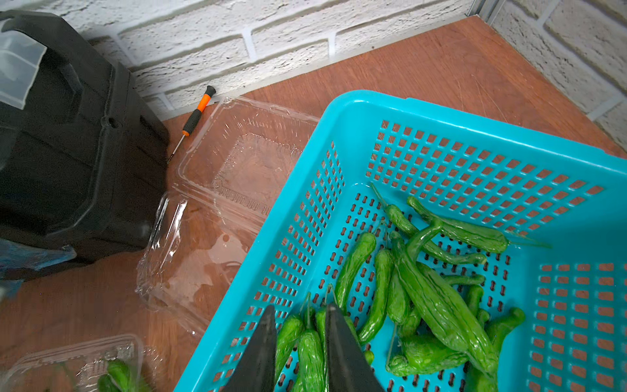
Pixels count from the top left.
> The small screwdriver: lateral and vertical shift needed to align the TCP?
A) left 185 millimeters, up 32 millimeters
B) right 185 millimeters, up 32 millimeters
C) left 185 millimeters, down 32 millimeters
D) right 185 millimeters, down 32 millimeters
A
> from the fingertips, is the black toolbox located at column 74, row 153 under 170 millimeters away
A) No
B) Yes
A
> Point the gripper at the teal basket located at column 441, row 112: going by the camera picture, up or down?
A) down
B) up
B
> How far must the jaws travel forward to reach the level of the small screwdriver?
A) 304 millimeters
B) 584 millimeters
A
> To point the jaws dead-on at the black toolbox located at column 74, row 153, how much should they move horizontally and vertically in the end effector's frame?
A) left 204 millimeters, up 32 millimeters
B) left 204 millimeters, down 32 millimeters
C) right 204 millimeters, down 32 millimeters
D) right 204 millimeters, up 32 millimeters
A
